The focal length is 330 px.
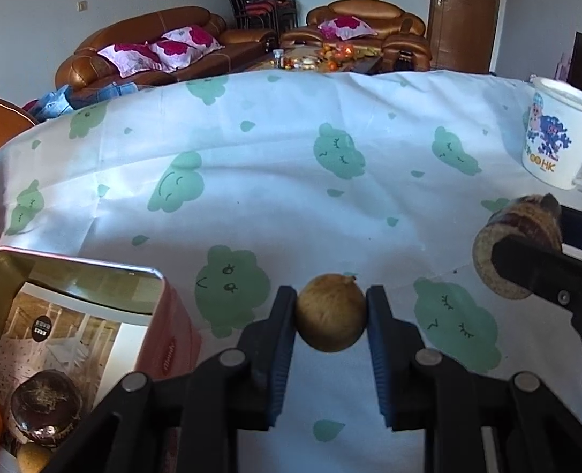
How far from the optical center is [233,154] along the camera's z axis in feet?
0.926

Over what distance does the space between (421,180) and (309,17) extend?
3827 mm

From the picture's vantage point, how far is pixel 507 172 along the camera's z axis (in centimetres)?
27.3

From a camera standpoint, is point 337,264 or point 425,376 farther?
point 337,264

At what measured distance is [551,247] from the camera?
0.104 metres

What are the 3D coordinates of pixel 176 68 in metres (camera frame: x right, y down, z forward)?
(-0.886, -1.211, 2.099)

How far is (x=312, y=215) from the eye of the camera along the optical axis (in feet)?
0.758

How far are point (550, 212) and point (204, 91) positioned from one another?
0.299 m

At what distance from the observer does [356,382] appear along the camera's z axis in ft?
0.468

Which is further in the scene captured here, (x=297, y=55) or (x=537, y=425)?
(x=297, y=55)

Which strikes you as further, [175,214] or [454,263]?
[175,214]

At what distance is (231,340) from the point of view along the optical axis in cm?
16.3

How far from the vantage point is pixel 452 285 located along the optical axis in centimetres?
17.9

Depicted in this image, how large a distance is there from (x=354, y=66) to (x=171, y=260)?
1.926m

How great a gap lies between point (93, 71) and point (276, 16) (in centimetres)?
230.8

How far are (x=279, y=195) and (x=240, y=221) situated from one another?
3.8cm

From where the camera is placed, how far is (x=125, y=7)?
2.139 meters

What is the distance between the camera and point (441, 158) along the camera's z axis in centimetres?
29.2

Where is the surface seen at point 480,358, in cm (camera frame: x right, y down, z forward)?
(9.6, 6.6, 14.2)

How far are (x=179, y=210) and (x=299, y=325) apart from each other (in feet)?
0.566

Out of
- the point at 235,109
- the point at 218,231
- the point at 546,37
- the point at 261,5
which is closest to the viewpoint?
the point at 218,231

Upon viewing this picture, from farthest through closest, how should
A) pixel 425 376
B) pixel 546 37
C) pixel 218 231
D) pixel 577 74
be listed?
pixel 546 37
pixel 577 74
pixel 218 231
pixel 425 376

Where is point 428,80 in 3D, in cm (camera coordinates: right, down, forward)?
(15.2, -17.6, 31.5)
